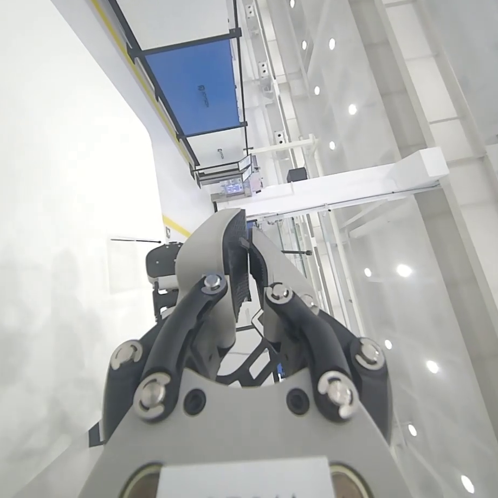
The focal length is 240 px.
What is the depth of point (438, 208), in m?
3.319
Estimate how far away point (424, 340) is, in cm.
366.0
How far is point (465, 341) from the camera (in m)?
3.025
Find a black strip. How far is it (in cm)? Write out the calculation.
Location: (234, 32)
Edge pixels: (138, 56), (240, 31)
Size in pixels = sqrt((240 - 138)**2 + (56 - 31)**2) = 105 px
True size ~ 93.6 cm
Distance from the camera = focal length * true size / size in pixels = 240 * 93.6 / 105 = 213.9 cm
